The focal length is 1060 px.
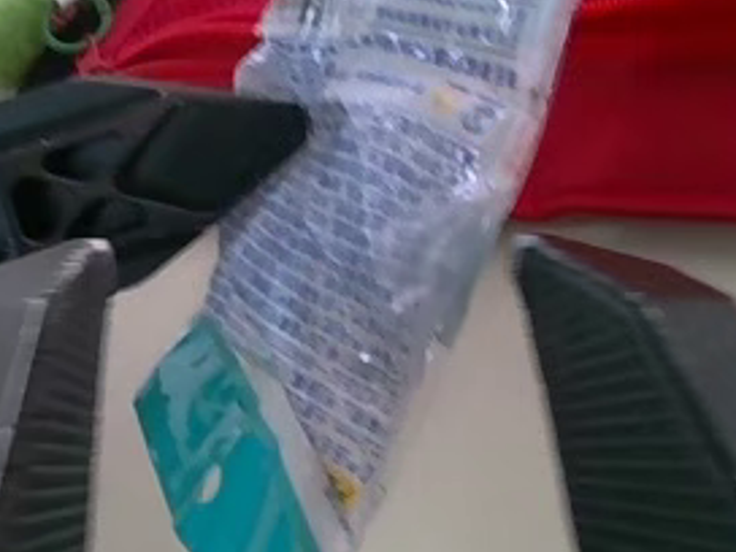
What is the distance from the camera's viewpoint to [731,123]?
0.638 feet

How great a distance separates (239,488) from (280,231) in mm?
37

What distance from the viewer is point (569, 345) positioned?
96mm

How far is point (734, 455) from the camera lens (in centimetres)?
6.9

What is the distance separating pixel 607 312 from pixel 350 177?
6.8cm

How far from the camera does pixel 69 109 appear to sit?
0.484 ft

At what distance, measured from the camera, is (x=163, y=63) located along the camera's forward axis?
0.278m

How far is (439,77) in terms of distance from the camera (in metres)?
0.141

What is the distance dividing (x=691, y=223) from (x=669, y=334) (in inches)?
5.10

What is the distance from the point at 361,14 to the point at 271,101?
1.8 cm

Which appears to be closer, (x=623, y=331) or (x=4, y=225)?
(x=623, y=331)

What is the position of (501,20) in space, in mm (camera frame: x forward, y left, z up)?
(135, -16, 33)

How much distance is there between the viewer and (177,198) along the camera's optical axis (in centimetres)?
15.3

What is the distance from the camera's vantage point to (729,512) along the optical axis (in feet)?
0.226

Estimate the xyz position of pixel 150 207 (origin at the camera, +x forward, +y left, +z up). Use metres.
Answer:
(0.152, 0.032, 0.010)

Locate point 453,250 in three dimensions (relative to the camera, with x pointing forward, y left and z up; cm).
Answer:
(13.6, -1.0, 0.4)

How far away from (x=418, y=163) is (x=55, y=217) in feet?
0.174

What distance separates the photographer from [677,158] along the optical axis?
198 millimetres

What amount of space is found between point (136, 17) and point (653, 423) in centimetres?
27.9
